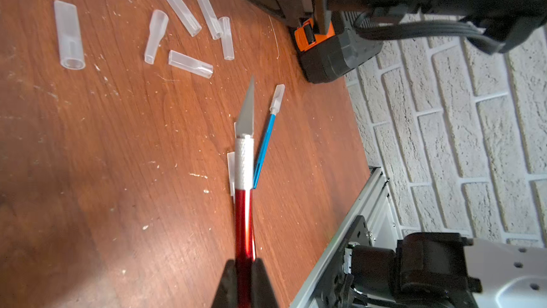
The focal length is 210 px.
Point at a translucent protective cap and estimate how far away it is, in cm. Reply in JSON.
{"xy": [65, 10], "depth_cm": 14.2}
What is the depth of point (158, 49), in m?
0.187
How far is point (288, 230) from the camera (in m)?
0.271
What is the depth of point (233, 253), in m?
0.205
